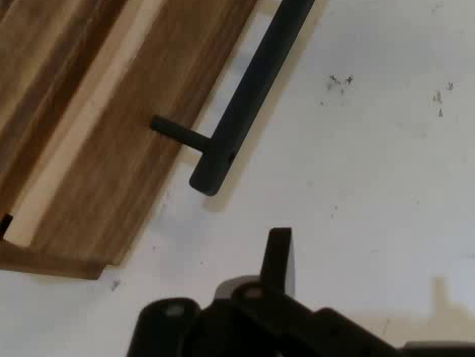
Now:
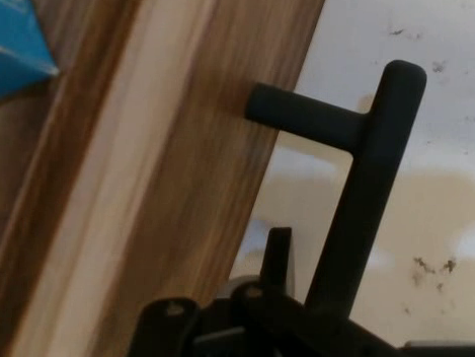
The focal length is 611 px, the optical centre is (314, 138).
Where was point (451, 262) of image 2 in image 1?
[346, 77]
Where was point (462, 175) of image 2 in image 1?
[359, 31]
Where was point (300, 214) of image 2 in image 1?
hidden
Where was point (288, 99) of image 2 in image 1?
out of view
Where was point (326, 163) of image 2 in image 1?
hidden
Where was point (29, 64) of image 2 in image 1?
out of view
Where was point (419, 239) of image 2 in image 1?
[330, 64]
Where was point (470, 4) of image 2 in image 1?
out of view
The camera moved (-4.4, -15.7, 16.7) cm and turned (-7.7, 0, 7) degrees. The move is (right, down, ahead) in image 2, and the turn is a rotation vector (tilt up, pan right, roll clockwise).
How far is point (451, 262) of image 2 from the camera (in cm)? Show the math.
In image 1: (346, 77)
Lens distortion: small
Without the rotation = (346, 77) rotated by (7.7, 0, -7) degrees = (334, -11)
Disparity in y = -11 - 262 = -273 px
Pixels from centre = -11 - 138 = -149 px
Depth = (focal length · move down - pixels from centre · move ahead) / disparity = (611 · (-15.7) - (-149) · 16.7) / (-273) = (-9592.7 - (-2488.3)) / (-273) = -7104.4 / (-273) = 26.0 cm
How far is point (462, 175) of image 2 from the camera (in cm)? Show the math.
In image 1: (359, 31)
Lens distortion: small
Without the rotation = (359, 31) rotated by (7.7, 0, -7) degrees = (342, -61)
Disparity in y = -61 - 175 = -236 px
Pixels from centre = -61 - 138 = -199 px
Depth = (focal length · move down - pixels from centre · move ahead) / disparity = (611 · (-15.7) - (-199) · 16.7) / (-236) = (-9592.7 - (-3323.3)) / (-236) = -6269.4 / (-236) = 26.6 cm
